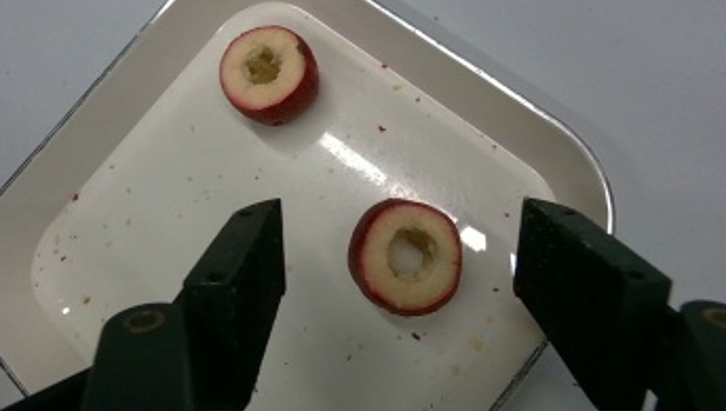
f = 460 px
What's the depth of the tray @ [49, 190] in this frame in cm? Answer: about 15.2cm
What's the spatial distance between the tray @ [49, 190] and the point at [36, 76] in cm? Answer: about 5.3cm
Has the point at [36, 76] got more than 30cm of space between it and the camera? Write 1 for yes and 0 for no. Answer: 0
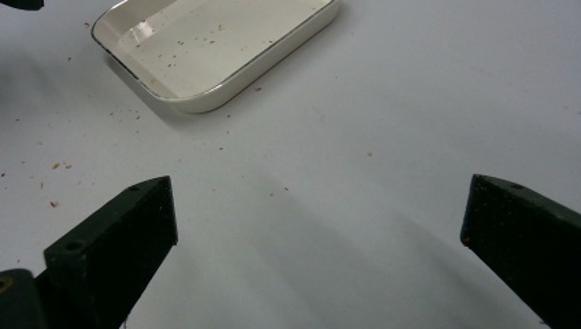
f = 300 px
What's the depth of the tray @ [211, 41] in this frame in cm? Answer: about 21.0cm
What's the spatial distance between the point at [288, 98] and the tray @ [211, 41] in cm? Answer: about 8.2cm
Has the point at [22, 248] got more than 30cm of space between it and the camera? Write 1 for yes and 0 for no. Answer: 0
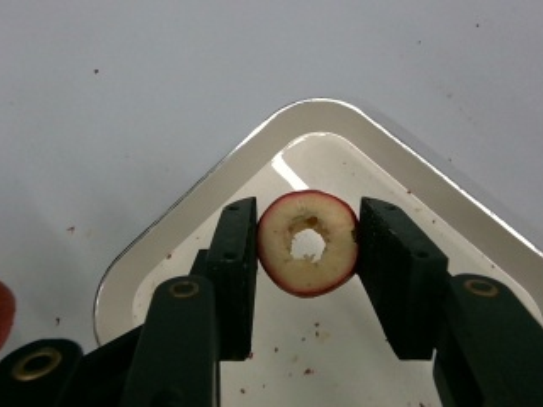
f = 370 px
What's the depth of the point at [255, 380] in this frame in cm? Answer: about 15.1cm
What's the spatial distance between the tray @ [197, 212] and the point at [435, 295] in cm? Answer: about 12.6cm
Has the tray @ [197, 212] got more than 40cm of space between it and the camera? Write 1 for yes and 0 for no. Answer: 0
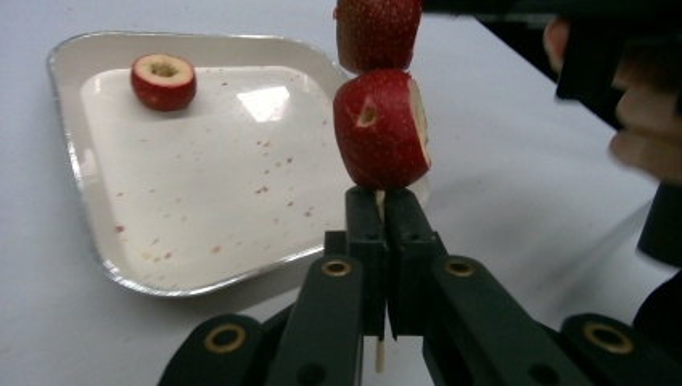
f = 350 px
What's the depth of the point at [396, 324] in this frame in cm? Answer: about 7.4cm
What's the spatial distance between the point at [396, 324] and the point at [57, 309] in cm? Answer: about 10.9cm
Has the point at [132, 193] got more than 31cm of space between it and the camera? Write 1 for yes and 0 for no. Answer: 0
